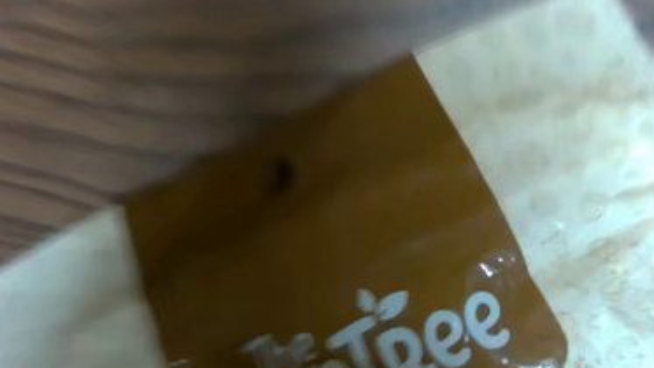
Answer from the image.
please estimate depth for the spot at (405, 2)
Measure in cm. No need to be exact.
12 cm
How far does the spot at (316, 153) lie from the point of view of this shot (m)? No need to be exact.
0.12 m
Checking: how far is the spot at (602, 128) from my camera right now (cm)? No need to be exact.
12 cm
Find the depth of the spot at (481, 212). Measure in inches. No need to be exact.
5 in
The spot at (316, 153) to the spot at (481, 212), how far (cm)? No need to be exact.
4 cm
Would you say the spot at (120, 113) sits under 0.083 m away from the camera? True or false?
false
